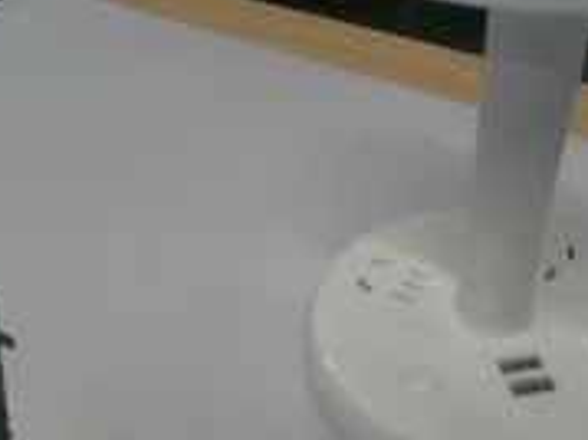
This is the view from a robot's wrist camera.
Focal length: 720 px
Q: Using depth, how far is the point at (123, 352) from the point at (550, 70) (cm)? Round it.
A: about 17 centimeters
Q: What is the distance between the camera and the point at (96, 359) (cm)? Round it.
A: about 26 centimeters
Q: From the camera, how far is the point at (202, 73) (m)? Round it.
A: about 0.45 meters
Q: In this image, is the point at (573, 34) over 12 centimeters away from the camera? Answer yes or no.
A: yes
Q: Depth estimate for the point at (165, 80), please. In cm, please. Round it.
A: about 44 centimeters
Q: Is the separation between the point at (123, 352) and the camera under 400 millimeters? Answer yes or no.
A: yes
